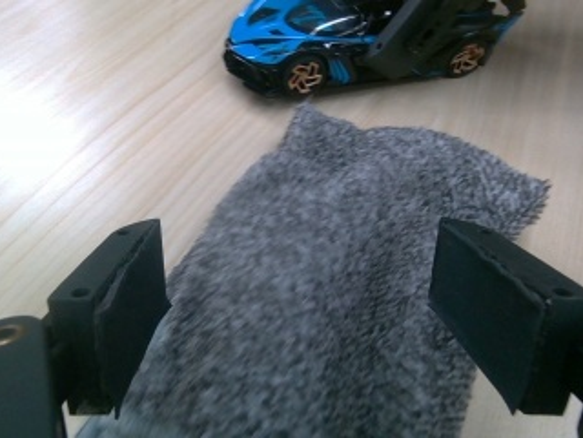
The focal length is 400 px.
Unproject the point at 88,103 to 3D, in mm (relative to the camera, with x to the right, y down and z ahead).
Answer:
(-110, -63, 205)

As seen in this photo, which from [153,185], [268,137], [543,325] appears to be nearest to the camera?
[543,325]

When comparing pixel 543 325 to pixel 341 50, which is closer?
pixel 543 325

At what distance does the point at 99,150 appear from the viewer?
0.18 m

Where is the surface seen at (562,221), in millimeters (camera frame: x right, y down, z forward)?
(111, 1, 171)

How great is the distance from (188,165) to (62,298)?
0.415 feet

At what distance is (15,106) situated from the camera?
0.660ft

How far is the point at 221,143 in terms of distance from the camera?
0.19 m

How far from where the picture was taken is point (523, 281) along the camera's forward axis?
0.07 m

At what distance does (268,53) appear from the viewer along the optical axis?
0.19 meters

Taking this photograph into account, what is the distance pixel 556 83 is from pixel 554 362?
213mm

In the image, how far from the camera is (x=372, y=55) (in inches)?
7.65

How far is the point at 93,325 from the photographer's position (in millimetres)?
62

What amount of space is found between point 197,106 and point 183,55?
5.0 centimetres

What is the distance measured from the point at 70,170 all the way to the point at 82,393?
0.466ft

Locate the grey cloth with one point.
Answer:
(328,302)

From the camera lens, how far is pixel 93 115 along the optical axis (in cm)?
19.9

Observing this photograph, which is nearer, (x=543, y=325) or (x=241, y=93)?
(x=543, y=325)
